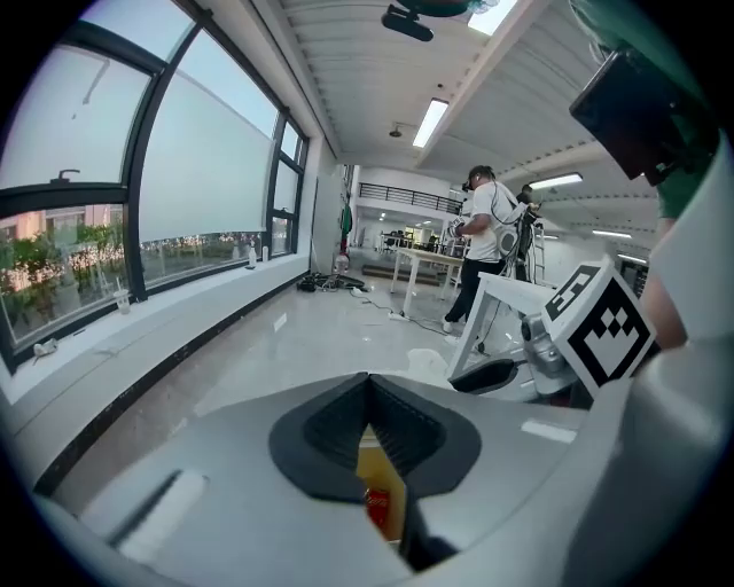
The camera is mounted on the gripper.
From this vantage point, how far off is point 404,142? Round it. Point 404,142 sits about 2.8 m away.
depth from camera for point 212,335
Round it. It's about 1.1 m away.
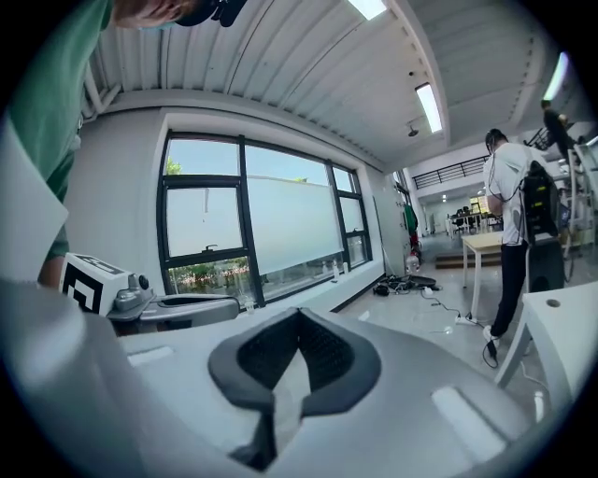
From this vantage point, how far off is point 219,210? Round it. Point 219,210 sits about 1.4 m away.
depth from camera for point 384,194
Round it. It's about 2.6 m away.
